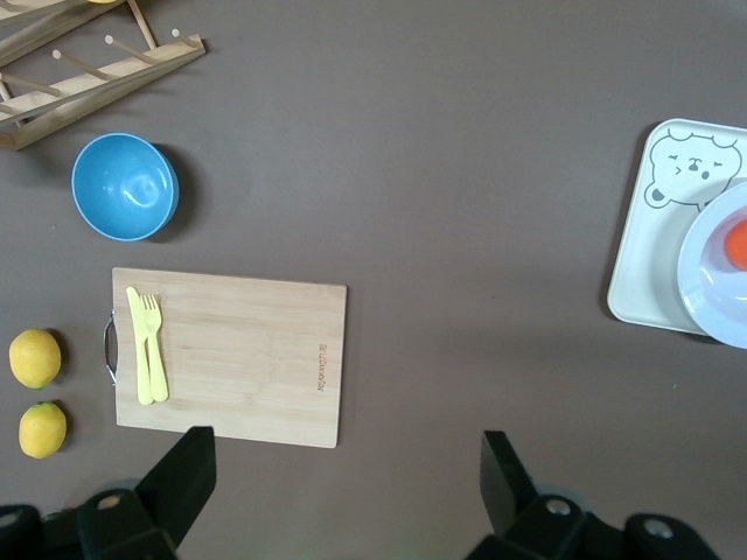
width of the wooden cutting board in cm? Leave out the unit.
32.3
Tell me how far into the scene the plate at column 712, row 285 sits, measured from the camera. Give it in cm. Leave out the unit.
59.5
Distance between the wooden cutting board at column 252, row 344 and the plate at column 712, row 285 please
Give it in cm. Leave out the unit.
62.7
